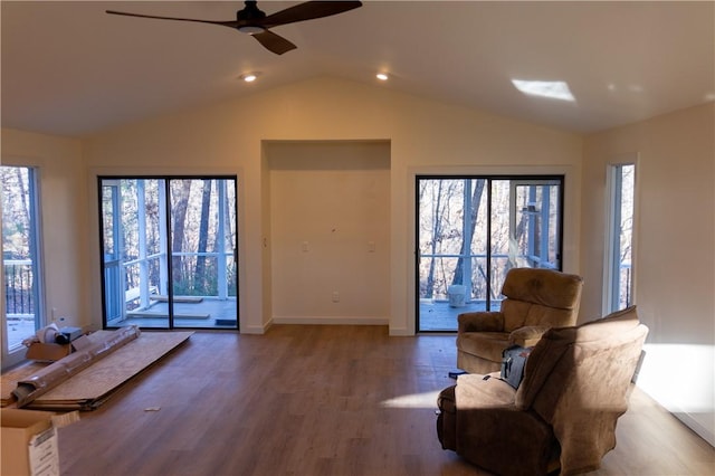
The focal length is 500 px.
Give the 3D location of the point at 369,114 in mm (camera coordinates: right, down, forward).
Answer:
(144, -1510, 6164)

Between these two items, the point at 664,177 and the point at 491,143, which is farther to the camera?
the point at 491,143

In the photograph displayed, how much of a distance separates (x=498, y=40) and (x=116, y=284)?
5.59 metres

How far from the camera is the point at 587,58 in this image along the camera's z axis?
3.45 m

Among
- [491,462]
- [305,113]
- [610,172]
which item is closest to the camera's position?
[491,462]

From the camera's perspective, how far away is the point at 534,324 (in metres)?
4.62

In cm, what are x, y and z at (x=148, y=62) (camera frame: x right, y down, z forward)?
(-180, -151, 432)

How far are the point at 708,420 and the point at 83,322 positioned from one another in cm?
664

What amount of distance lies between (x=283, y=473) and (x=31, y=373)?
10.3ft

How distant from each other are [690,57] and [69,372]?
542 cm

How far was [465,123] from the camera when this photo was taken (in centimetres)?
610

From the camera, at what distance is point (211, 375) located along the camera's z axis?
4.87 meters

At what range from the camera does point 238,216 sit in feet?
20.8

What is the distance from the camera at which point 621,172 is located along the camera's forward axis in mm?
5168

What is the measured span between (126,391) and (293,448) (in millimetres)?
1911

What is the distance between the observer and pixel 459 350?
4.69 metres

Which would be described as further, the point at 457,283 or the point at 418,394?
the point at 457,283

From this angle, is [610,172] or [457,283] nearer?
[610,172]

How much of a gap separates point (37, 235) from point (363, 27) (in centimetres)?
425

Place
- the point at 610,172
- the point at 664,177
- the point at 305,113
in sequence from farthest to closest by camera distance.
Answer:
the point at 305,113 → the point at 610,172 → the point at 664,177

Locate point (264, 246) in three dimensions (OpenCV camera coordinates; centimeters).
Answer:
(-120, 11, 646)

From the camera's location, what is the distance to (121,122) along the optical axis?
19.9 feet

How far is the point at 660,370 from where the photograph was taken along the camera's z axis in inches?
164
